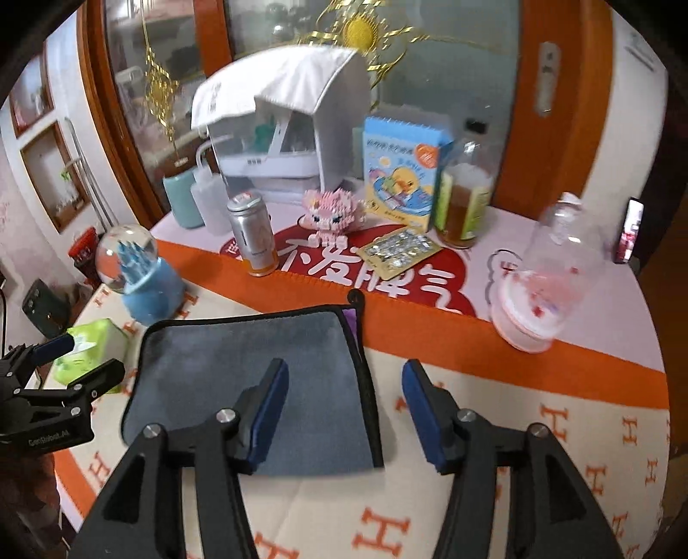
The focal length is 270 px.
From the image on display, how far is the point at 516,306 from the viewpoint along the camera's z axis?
25.5 cm

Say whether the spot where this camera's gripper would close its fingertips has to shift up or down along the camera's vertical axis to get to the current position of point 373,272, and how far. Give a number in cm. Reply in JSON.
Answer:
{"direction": "up", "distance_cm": 6.8}

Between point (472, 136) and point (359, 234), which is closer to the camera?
point (472, 136)

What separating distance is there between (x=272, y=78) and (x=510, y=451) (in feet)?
1.47

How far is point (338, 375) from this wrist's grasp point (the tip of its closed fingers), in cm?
13.1

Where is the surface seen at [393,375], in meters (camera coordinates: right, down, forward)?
(0.051, 0.084, 0.266)

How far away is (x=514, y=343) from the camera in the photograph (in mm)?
266

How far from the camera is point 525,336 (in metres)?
0.25

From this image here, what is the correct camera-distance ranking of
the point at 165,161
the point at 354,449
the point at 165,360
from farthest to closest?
1. the point at 165,161
2. the point at 165,360
3. the point at 354,449

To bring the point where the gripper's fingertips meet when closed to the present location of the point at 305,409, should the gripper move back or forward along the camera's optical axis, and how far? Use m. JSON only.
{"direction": "forward", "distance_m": 0.103}

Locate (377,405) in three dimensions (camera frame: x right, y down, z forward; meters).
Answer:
(0.033, 0.110, 0.247)

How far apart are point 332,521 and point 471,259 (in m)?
0.39

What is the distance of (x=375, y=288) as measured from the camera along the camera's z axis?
1.124 feet

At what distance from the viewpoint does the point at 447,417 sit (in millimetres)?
78

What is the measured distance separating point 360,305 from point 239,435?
0.26 meters

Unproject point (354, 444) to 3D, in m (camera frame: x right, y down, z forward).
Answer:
(0.009, 0.129, 0.201)

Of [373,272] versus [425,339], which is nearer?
[425,339]

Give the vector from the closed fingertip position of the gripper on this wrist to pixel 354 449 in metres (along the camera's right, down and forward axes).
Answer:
(0.008, 0.095, 0.069)

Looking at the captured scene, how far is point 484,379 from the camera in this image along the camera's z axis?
0.829 ft

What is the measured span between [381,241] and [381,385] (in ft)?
0.71

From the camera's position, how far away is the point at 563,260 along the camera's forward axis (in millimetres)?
190

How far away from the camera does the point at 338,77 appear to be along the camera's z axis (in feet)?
0.99

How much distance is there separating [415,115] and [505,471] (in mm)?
445

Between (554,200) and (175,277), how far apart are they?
0.70m

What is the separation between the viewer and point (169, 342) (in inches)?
11.32

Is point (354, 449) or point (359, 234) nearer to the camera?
point (354, 449)

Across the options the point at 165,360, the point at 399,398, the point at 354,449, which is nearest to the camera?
the point at 354,449
